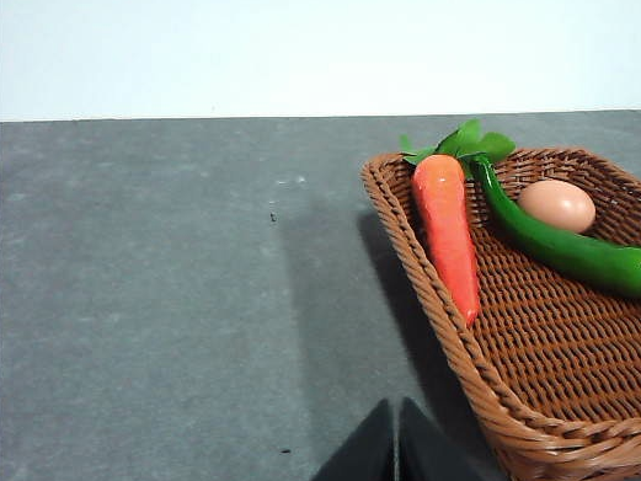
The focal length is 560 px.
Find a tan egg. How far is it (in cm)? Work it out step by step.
Location: (557, 204)
Edge pixels: (523, 189), (595, 218)
Size in pixels = √((595 - 523)² + (218 - 189)²) = 78 px
Real size ≈ 5.8 cm
Distance = focal length · real size / size in pixels = 560 · 5.8 / 78 = 41.6 cm
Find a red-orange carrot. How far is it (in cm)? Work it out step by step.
Location: (447, 230)
Edge pixels: (429, 244), (470, 237)
Size in pixels = √((470 - 429)² + (244 - 237)²) = 42 px
Real size ≈ 2.8 cm
Distance = focal length · real size / size in pixels = 560 · 2.8 / 42 = 37.3 cm
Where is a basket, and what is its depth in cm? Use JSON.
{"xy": [586, 439], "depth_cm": 19.8}
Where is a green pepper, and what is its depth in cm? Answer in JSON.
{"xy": [565, 249], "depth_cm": 37.9}
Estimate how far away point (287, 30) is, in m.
0.666
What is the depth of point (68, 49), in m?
0.627
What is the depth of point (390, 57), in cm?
70.9
